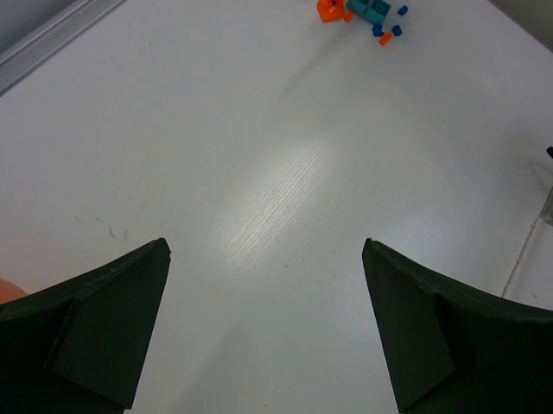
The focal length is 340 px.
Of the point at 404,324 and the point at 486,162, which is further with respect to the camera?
the point at 486,162

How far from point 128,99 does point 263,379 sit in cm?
39.4

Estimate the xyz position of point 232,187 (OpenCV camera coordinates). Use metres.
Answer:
(-0.062, -0.026, 0.447)

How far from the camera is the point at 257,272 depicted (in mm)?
427

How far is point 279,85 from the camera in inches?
19.66

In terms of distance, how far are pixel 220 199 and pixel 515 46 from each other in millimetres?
620

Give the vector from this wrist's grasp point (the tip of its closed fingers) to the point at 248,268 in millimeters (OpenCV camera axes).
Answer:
(-33, 59, 277)

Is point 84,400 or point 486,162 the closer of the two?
point 84,400

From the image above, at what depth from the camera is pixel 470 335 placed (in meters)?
0.068

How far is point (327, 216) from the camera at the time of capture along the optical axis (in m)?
0.465

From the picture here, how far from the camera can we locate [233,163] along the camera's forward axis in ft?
1.494

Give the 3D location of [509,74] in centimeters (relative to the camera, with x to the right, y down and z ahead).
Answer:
(41.4, -24.0, 60.5)

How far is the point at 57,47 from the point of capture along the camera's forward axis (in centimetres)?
44.4

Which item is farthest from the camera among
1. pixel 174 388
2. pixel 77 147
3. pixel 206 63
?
pixel 206 63

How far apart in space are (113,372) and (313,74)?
49.7 cm

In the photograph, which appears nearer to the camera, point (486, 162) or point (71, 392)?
point (71, 392)

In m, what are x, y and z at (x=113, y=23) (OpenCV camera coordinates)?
(-0.232, -0.257, 0.468)

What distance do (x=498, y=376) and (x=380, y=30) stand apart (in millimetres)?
607

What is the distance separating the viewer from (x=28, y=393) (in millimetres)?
69

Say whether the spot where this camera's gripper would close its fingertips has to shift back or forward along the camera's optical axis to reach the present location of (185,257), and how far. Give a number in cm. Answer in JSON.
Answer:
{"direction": "forward", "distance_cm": 26.4}

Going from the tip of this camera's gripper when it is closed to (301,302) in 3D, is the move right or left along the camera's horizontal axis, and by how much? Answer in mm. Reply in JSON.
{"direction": "right", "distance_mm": 35}

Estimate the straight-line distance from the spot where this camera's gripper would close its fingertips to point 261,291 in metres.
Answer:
0.287

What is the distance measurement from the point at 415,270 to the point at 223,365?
1.144 feet

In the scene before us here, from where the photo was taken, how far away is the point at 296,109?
1.626 feet

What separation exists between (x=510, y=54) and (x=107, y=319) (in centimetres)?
77.0

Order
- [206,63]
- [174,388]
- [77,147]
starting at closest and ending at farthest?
1. [174,388]
2. [77,147]
3. [206,63]

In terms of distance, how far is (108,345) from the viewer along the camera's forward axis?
98 mm
